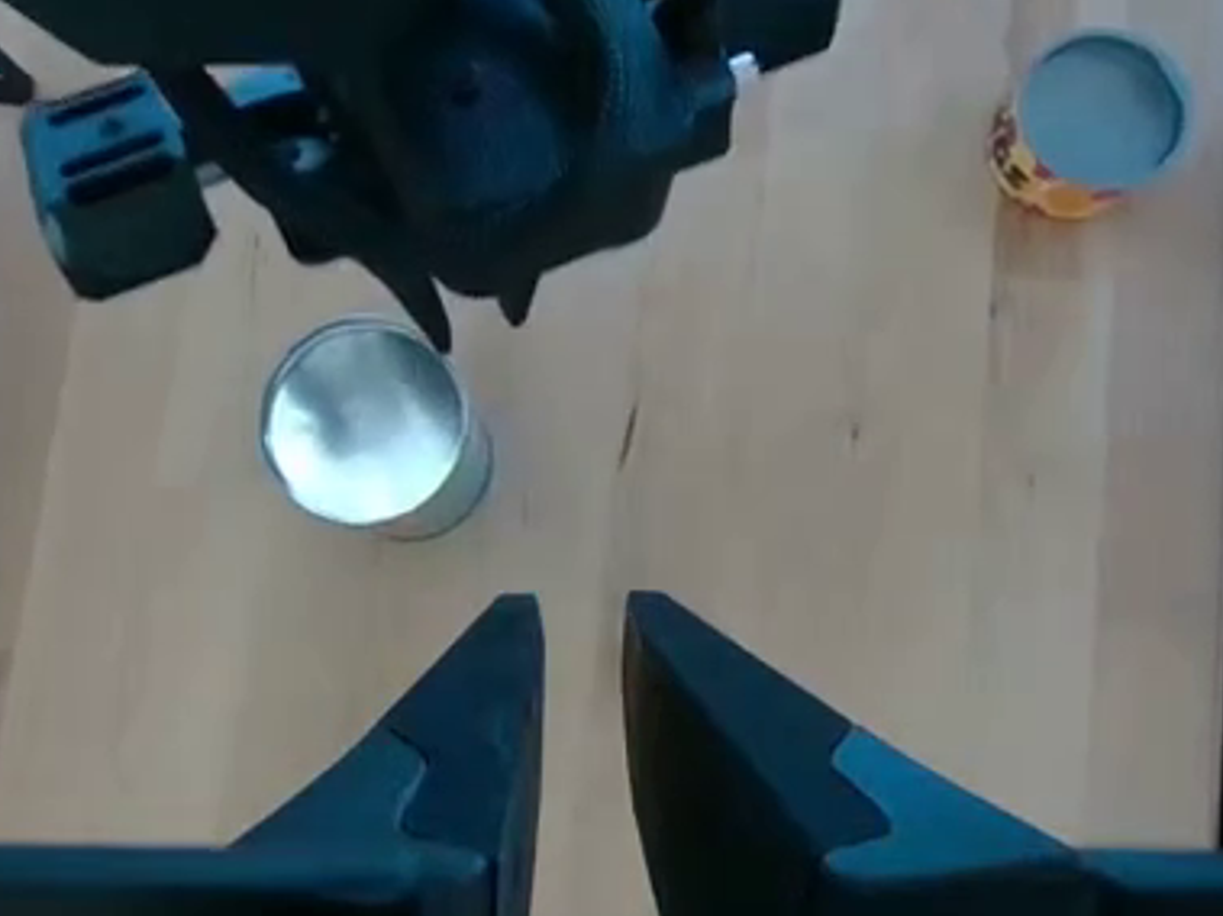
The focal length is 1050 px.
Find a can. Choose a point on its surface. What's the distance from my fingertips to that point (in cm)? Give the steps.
Where the fingertips would meet: pixel (573, 640), depth ≈ 11.0 cm
Can: pixel (1095, 114), depth ≈ 39.7 cm
Ahead = object depth - fingertip depth = 39.7 - 11.0 = 28.7 cm
Right of the fingertips ≈ 22.7 cm
Down from the fingertips ≈ -15.1 cm
Total distance = √(ahead² + right² + down²) = √(28.7² + 22.7² + (-15.1)²) = 39.6 cm
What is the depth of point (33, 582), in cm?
43.5
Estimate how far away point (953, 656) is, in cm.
40.2
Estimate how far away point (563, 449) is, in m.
0.425
